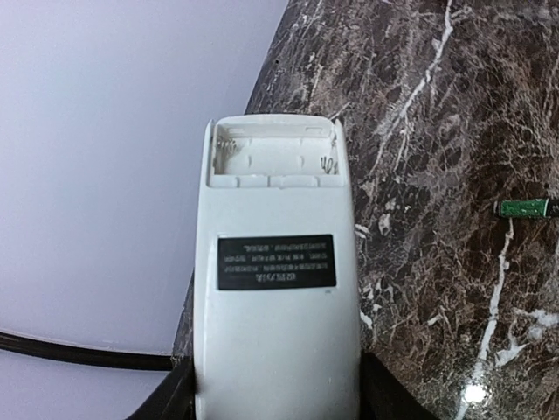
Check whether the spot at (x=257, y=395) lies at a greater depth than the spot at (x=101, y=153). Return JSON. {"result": false}
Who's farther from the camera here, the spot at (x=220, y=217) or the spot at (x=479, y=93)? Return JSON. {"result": "spot at (x=479, y=93)"}
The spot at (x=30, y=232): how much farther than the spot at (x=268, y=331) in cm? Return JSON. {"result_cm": 35.9}
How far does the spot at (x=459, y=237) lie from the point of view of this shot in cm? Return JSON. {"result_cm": 16.2}
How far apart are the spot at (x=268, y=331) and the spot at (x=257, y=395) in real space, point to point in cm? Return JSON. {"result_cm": 2.1}
